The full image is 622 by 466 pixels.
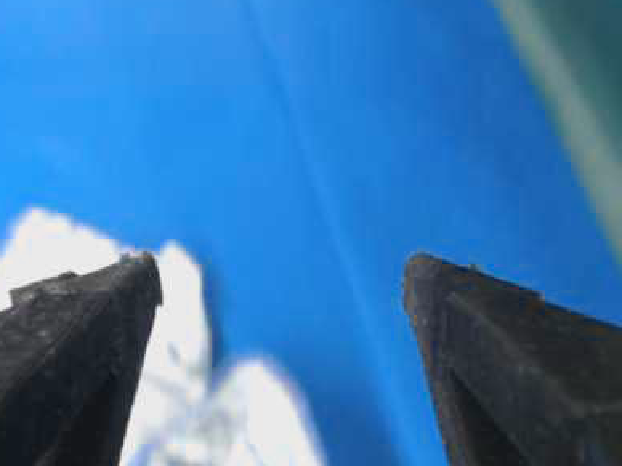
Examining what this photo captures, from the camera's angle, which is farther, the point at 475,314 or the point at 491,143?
the point at 491,143

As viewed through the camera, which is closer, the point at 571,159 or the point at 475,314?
the point at 475,314

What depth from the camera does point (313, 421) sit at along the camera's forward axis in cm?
50.5

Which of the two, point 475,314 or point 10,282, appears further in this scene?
point 10,282

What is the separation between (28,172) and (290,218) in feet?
0.459

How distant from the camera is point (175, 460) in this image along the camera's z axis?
47.7 centimetres

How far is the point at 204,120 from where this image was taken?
22.58 inches

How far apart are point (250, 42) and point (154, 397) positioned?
0.221 m

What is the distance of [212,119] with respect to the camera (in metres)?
0.575

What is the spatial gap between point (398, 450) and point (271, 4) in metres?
0.275

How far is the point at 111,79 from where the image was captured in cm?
57.5

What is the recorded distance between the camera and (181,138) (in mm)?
566

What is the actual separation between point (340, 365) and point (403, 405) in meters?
0.036

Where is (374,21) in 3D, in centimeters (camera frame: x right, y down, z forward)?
(3.8, -12.7, 62.5)

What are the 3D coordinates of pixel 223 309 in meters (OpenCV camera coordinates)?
(-0.044, 0.039, 0.524)

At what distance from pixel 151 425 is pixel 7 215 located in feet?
0.437

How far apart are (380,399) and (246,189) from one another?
133mm

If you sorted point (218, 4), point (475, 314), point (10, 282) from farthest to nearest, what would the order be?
1. point (218, 4)
2. point (10, 282)
3. point (475, 314)

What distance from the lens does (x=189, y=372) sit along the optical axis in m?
0.505

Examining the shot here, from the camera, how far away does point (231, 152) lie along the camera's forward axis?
567 millimetres

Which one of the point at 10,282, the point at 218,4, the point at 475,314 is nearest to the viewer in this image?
the point at 475,314

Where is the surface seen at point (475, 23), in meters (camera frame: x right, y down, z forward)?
(0.100, -0.128, 0.637)

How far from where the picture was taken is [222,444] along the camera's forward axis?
482 mm
